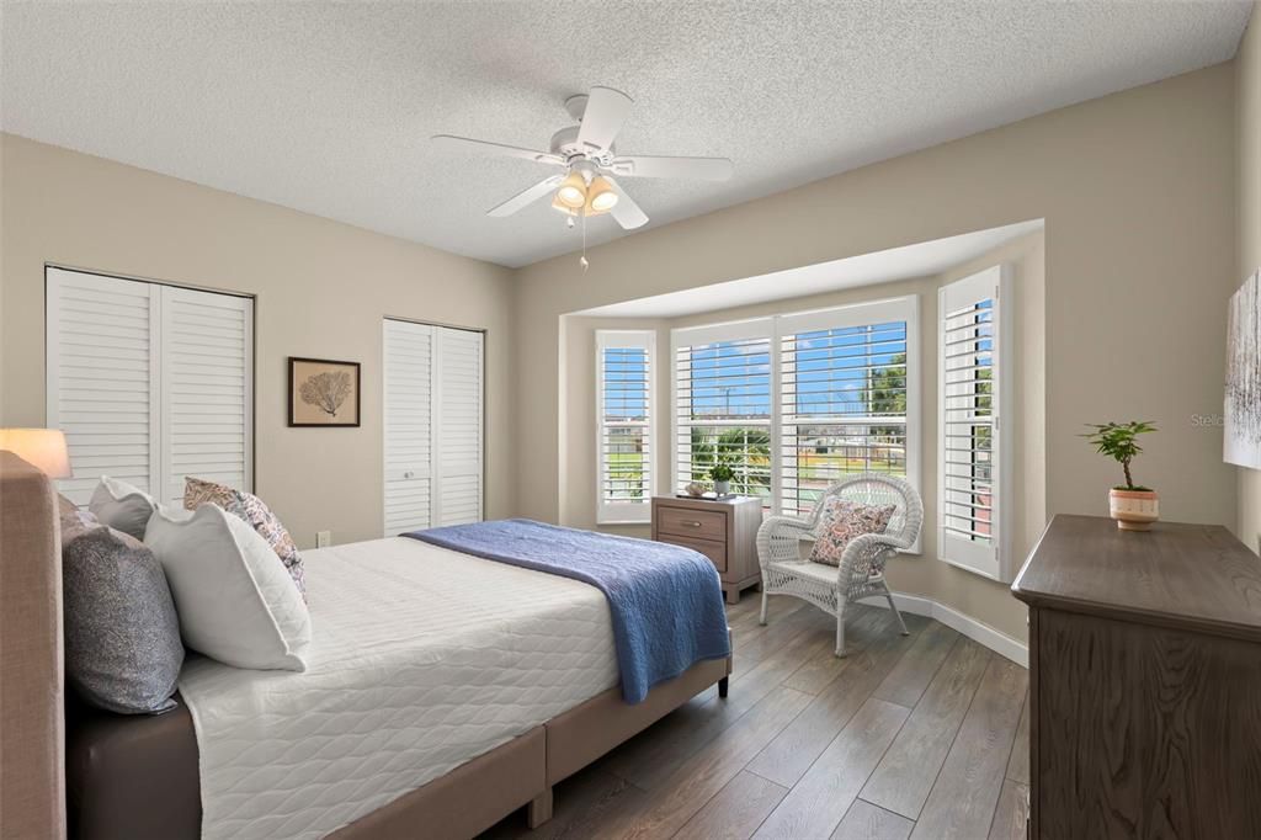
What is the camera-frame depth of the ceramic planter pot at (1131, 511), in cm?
192.4
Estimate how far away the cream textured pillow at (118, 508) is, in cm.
169.5
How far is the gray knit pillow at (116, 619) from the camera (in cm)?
117.9
